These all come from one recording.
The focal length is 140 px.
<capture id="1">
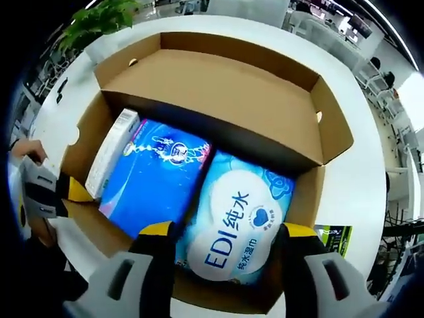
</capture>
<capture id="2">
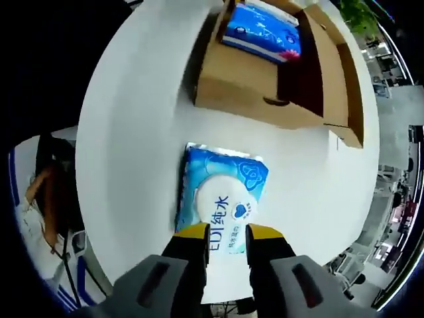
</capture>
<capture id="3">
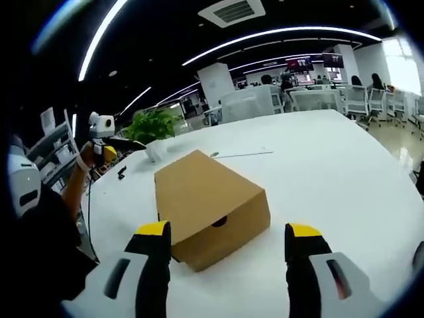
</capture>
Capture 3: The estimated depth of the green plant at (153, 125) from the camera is 72.9 cm.
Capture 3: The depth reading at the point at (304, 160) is 35.5 cm.
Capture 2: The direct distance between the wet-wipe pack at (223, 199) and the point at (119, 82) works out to 24.4 cm.
